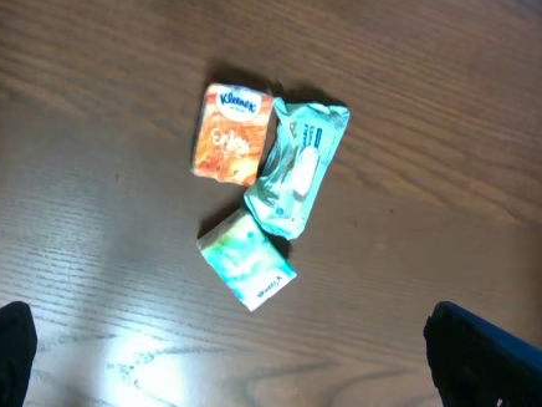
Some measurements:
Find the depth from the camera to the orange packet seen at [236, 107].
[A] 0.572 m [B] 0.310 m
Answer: B
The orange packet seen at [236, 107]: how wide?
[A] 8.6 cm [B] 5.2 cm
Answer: B
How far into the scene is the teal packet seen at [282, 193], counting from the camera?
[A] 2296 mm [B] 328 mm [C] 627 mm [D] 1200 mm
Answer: B
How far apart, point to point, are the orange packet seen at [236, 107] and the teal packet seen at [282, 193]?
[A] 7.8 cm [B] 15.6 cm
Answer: A
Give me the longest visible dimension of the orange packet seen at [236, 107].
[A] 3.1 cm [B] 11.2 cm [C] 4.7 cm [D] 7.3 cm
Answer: D
